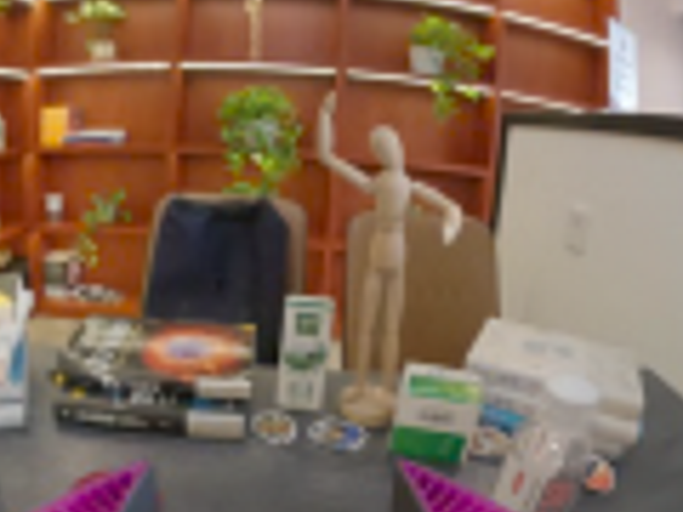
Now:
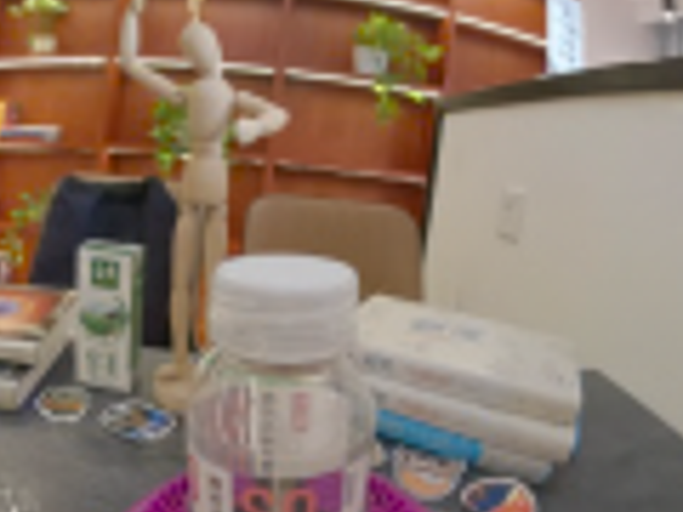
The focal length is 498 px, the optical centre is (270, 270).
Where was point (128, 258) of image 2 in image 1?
[324, 309]
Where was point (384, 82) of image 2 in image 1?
[441, 81]
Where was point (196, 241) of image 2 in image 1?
[380, 296]
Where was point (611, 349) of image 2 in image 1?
[660, 352]
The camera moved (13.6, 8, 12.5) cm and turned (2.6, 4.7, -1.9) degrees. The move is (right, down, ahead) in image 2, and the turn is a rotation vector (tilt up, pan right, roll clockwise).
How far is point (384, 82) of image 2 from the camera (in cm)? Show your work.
In image 1: (441, 81)
Lens distortion: too large to triangulate
Depth ≈ 209.4 cm
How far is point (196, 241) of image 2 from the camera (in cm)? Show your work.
In image 1: (380, 296)
Lens distortion: small
With the camera's turn undone = (380, 296) rotated by (-2.6, -4.7, 1.9) degrees = (337, 321)
Shift in x = 337 − 196 = 141 px
Pixels from centre = 337 − 270 = 67 px
Depth = (focal length × move right − pixels from centre × move ahead) ÷ shift = (498 × 13.6 − 67 × 12.5) ÷ 141 = (6772.8 − 837.5) ÷ 141 = 5935.3 ÷ 141 = 42.1 cm
